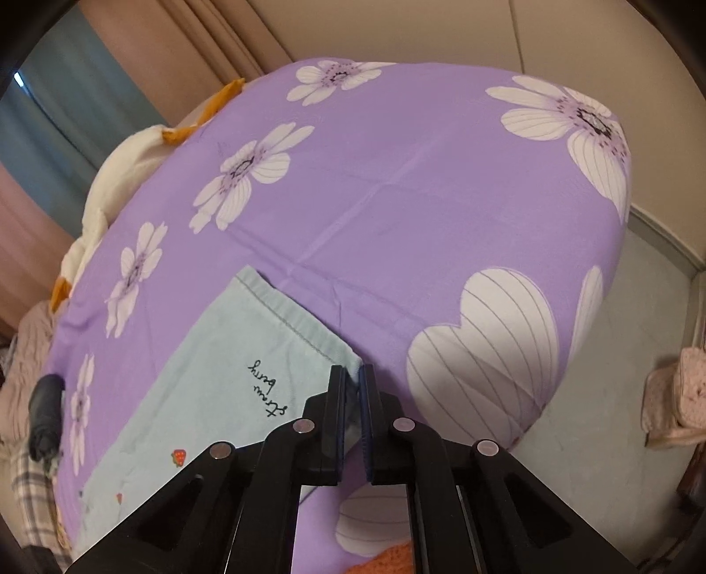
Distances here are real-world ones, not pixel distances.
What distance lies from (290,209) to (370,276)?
4.91 inches

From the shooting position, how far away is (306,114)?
386mm

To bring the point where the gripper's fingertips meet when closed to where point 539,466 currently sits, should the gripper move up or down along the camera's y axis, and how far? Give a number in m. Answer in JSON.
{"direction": "down", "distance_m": 0.038}

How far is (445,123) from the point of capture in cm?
21.9

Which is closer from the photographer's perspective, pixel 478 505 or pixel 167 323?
pixel 478 505

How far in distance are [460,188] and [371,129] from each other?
0.518 feet

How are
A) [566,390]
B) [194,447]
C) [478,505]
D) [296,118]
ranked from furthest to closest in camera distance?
[296,118] → [194,447] → [566,390] → [478,505]

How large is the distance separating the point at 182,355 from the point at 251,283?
3.58 inches

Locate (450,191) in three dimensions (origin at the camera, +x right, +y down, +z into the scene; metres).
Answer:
(0.070, -0.079, 0.174)

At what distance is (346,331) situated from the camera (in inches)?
6.13

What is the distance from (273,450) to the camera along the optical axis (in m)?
0.07

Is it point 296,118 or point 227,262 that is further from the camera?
point 296,118

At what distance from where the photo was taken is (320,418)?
8.5 centimetres

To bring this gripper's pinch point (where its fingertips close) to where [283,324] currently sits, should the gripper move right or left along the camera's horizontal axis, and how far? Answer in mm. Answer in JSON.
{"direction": "left", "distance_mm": 44}

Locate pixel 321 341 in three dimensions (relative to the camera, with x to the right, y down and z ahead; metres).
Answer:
(-0.017, 0.022, 0.151)

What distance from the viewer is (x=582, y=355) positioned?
0.10 metres

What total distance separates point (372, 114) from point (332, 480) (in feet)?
1.20

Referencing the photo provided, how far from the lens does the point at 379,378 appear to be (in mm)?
136

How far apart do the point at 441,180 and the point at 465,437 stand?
17.2 cm

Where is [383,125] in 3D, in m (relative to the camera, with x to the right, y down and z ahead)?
(0.035, -0.201, 0.260)

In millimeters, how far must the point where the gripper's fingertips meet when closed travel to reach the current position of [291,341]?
48

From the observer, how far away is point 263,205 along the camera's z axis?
270 mm

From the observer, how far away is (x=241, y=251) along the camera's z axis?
24.4 centimetres

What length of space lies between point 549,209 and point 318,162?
0.761ft

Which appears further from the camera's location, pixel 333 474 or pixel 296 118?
pixel 296 118

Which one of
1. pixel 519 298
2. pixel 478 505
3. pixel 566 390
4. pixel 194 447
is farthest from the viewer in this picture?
pixel 194 447

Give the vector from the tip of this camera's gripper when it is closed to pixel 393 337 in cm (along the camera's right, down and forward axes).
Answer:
(2.1, -1.8, 1.3)
